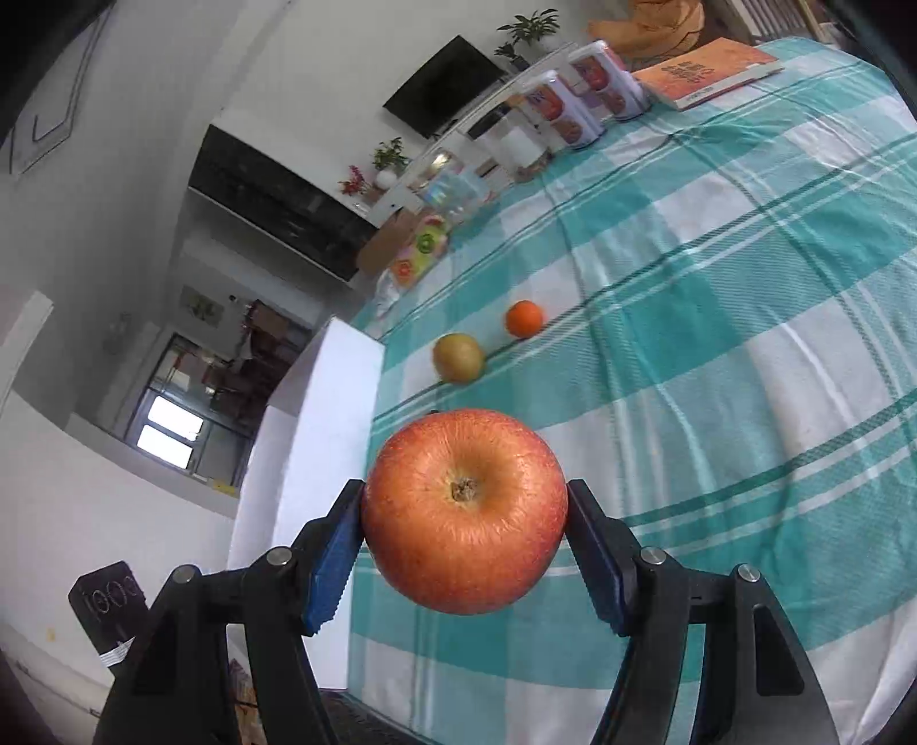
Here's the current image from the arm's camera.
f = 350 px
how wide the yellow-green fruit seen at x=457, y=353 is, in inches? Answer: 1.8 in
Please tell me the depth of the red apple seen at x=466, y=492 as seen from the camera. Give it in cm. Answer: 9.4 cm
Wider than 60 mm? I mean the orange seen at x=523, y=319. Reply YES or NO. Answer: NO
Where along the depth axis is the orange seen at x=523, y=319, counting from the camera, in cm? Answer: 29.3 cm
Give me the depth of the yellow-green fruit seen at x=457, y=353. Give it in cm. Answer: 31.6 cm
